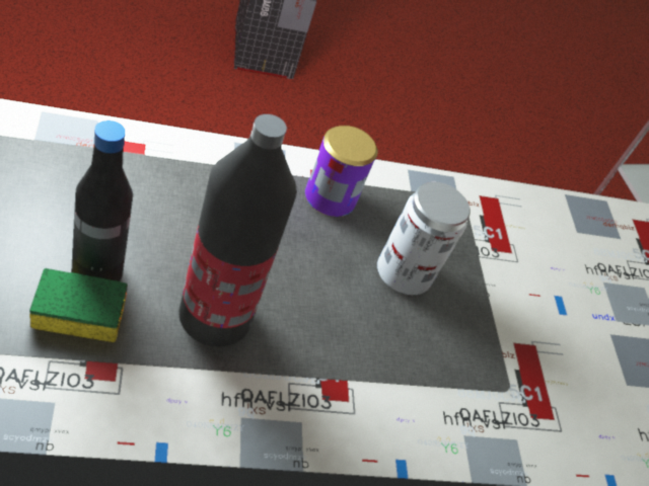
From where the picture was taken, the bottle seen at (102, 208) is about 84.9cm away.
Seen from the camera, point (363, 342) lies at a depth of 100.9cm.
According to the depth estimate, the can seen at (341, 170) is 106.1cm from the camera.
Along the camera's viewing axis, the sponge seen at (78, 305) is 89.6cm out.
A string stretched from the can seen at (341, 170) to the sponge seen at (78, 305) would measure 37.3cm.
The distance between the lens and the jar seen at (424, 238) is 99.0cm.
